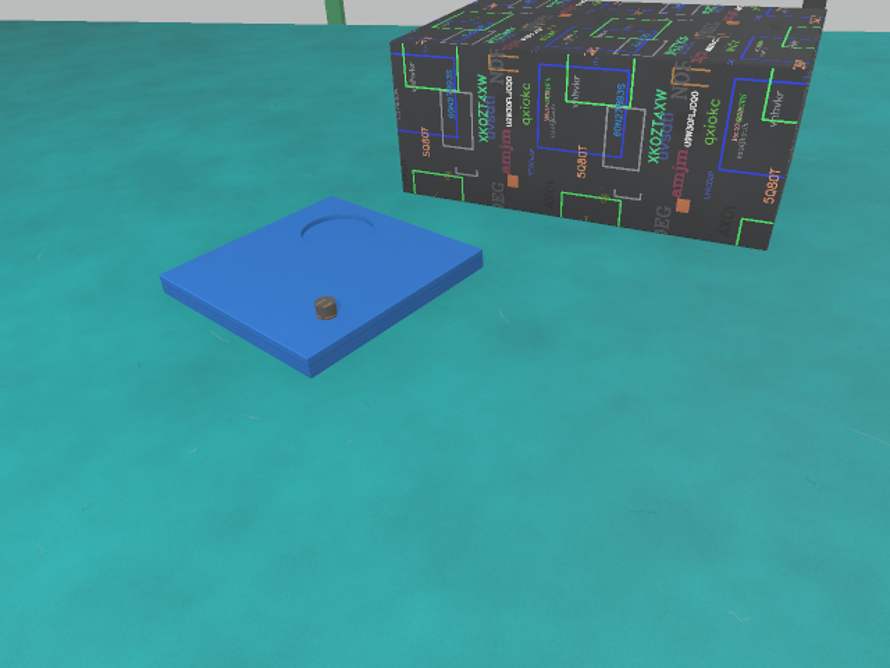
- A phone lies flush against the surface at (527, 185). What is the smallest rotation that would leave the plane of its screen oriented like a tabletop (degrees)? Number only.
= 90
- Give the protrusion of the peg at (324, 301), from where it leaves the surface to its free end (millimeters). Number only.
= 7
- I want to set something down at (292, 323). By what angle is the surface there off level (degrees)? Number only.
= 0
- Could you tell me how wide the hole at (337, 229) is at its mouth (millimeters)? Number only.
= 40
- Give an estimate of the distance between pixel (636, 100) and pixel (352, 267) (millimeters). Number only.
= 165
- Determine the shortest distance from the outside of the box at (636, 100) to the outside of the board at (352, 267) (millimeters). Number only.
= 45
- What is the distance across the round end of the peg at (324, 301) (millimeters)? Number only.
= 9
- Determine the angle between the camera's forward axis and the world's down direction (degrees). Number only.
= 55
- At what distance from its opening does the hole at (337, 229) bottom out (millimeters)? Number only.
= 3
